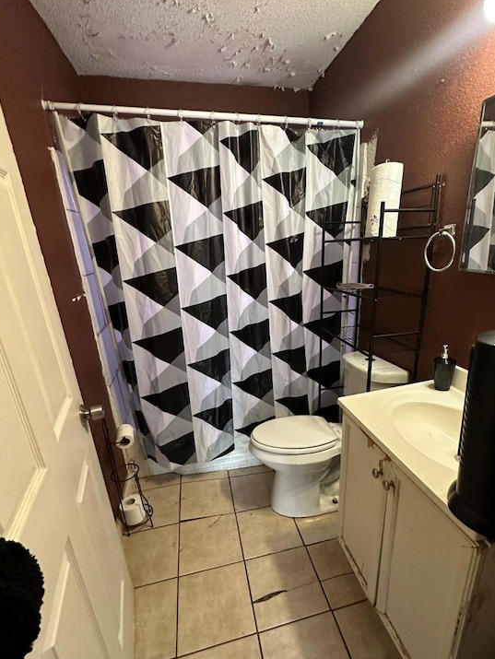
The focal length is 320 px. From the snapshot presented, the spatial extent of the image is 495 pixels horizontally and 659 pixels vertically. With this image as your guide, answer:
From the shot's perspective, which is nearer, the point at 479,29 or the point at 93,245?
the point at 479,29

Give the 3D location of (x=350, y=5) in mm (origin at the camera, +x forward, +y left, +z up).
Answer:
(1458, -445, 1367)

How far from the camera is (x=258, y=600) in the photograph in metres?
1.24

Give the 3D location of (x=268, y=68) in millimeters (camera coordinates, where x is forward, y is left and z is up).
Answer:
(1913, -127, 1440)

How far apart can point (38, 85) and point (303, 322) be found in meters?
1.54

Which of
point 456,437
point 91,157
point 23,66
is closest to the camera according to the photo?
point 456,437

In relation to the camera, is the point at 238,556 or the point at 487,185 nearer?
the point at 487,185

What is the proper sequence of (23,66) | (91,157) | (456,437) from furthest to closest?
(91,157)
(23,66)
(456,437)

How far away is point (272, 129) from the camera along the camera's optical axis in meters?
1.64

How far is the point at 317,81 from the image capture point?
2053 millimetres

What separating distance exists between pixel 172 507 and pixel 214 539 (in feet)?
1.11

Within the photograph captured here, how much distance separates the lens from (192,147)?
1.59 m

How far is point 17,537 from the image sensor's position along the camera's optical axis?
0.49m

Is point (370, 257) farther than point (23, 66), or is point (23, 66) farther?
point (370, 257)

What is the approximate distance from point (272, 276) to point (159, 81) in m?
1.34

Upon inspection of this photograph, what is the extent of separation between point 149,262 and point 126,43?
1.04 m

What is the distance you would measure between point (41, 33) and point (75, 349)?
4.31ft

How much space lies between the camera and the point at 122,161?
1.55 meters

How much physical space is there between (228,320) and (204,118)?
0.95 m

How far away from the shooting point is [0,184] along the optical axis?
2.32ft

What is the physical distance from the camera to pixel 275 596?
4.09ft

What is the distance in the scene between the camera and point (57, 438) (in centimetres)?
74

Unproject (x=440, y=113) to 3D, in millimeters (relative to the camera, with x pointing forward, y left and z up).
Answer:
(1194, -700, 773)
